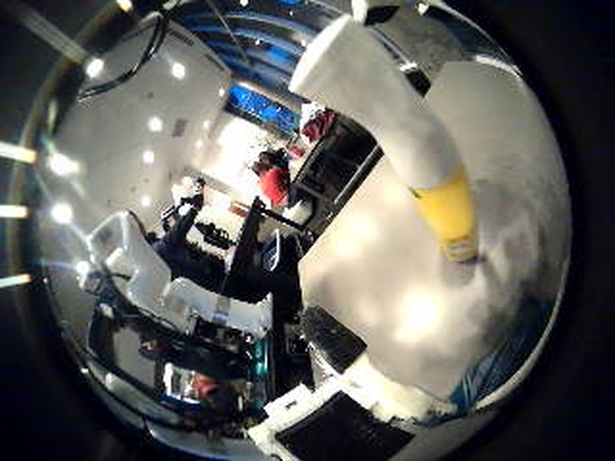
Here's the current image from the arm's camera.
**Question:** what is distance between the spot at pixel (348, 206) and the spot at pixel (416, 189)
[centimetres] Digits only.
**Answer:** 31.2

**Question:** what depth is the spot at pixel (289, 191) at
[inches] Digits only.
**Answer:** 77.2

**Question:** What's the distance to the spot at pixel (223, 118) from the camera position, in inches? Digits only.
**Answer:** 170.9

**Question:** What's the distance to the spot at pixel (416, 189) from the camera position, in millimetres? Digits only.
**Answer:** 90

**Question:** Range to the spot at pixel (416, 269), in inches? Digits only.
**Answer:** 7.1

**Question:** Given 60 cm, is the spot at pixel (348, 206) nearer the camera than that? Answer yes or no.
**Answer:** yes

